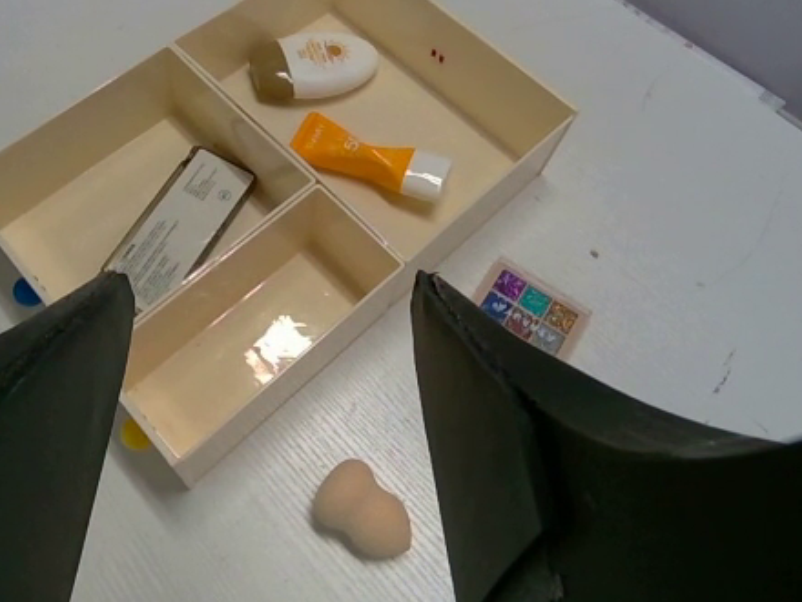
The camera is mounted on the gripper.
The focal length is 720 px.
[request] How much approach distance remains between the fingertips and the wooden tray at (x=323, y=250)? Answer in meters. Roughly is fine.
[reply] Around 0.20m.
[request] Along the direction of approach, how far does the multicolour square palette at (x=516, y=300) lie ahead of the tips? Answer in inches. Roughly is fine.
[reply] Around 7in.
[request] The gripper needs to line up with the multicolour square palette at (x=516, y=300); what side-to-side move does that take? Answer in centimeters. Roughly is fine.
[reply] 15cm to the right.
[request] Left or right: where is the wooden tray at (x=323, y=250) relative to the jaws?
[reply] Right.
